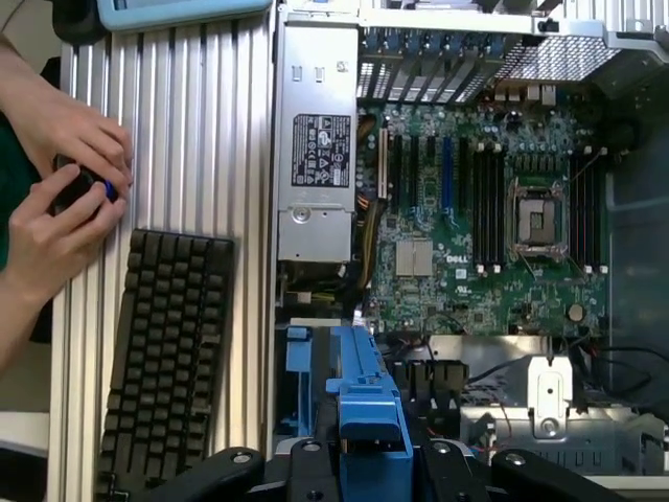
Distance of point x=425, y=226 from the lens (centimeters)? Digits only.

50.7

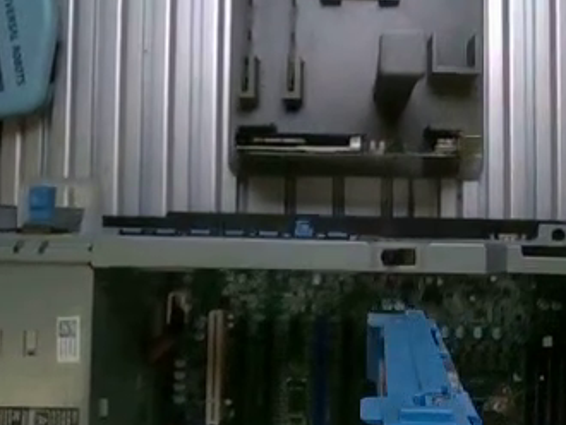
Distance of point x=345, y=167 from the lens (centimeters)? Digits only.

53.5

